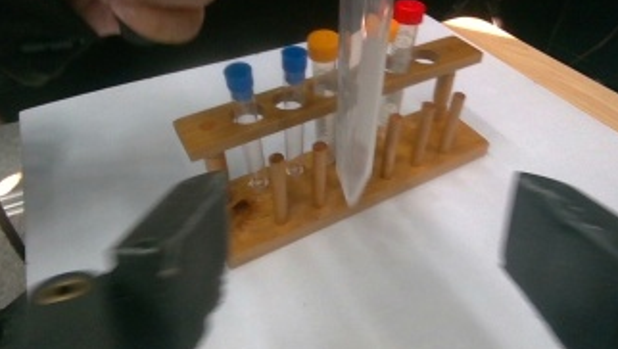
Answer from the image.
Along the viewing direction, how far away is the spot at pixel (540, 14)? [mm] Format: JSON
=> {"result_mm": 1346}
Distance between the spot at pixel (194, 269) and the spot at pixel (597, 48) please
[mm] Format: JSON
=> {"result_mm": 1622}
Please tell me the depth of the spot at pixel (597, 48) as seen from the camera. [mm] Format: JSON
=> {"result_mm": 1314}
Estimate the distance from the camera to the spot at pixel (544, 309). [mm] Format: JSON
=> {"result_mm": 82}
